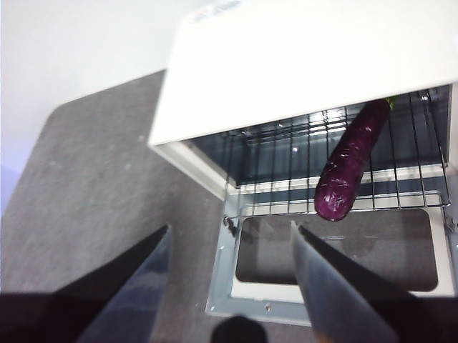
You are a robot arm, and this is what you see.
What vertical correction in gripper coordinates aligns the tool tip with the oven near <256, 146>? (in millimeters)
74 mm down
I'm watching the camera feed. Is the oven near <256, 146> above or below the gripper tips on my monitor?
above
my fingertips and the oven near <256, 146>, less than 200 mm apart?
no
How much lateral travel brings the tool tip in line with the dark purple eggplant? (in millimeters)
104 mm right
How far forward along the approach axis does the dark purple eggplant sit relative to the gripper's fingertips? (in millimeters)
174 mm
